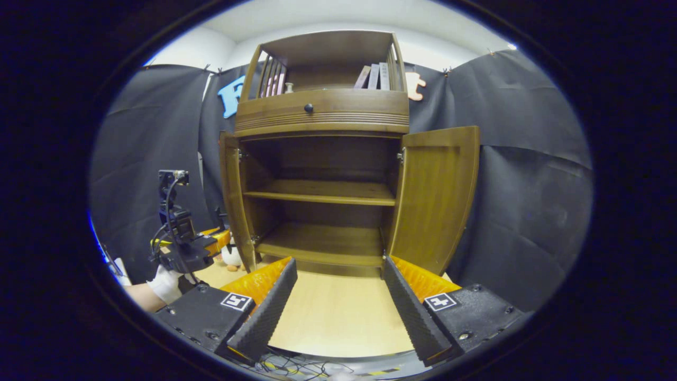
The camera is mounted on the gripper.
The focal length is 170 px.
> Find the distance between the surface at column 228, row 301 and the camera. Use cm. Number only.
6.2
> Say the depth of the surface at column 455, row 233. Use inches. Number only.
8.2
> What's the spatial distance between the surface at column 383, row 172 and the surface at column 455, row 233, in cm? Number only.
63.5
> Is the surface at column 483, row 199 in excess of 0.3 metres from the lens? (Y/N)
Y.
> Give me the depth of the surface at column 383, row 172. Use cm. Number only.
81.1
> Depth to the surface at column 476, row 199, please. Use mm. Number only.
759
